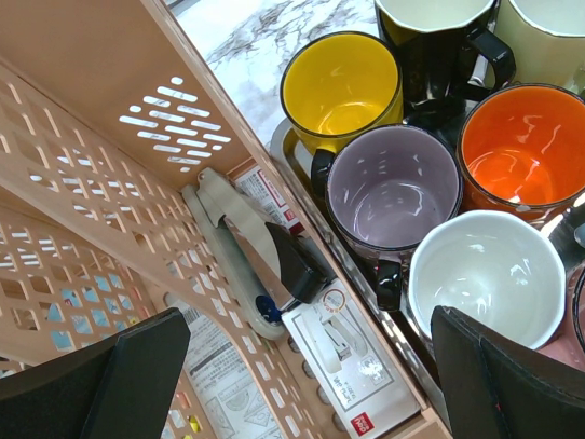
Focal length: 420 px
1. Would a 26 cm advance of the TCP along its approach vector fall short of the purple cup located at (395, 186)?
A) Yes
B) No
B
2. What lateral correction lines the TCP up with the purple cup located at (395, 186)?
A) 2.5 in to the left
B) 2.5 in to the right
B
